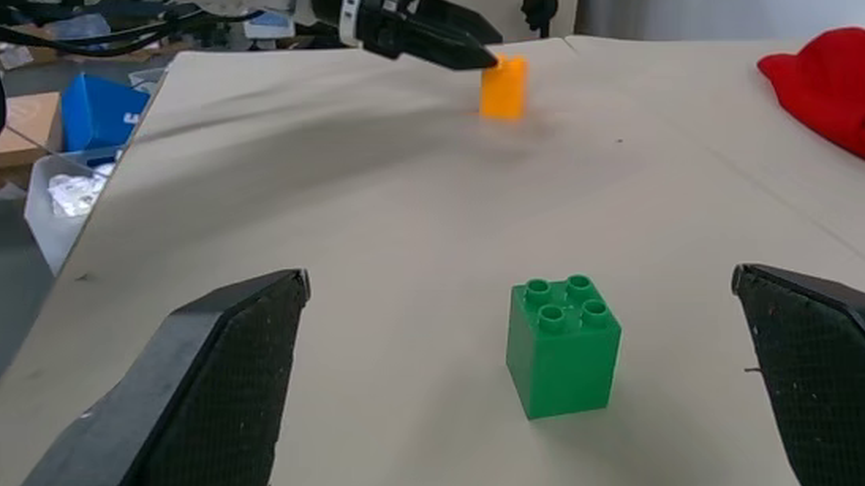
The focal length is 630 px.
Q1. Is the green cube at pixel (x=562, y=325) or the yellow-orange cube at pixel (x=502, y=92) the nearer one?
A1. The closer one is the green cube.

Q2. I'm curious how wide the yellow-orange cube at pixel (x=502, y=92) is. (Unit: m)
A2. I'd put it at 0.033 metres.

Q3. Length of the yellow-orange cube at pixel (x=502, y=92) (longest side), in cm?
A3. Best guess, 4.6 centimetres.

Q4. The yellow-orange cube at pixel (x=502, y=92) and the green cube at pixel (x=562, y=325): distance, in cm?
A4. Around 29.7 centimetres.

